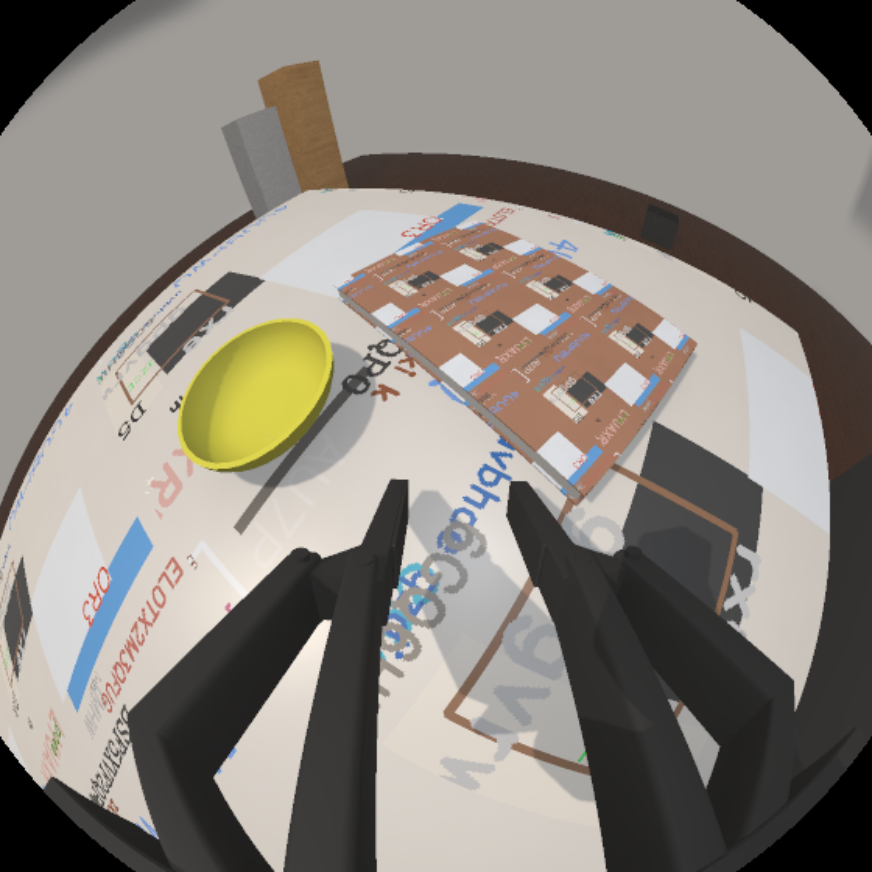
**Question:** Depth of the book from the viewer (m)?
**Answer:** roughly 0.158m

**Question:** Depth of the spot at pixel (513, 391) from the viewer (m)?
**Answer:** roughly 0.144m

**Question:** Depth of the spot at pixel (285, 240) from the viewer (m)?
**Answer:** roughly 0.288m

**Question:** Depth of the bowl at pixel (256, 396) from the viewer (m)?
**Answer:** roughly 0.169m

